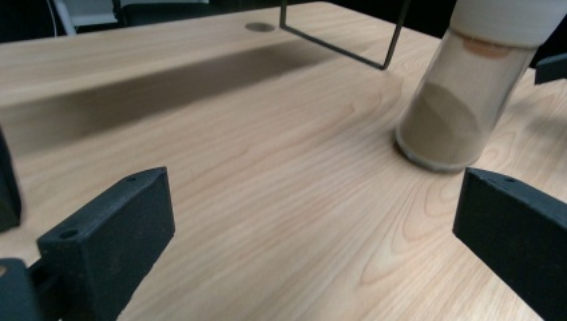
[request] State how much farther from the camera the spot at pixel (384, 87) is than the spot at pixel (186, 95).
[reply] 58 mm
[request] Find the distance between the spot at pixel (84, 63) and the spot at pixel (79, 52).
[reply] 35 mm
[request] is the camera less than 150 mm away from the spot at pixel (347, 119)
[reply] No
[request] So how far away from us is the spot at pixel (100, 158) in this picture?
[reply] 208 mm
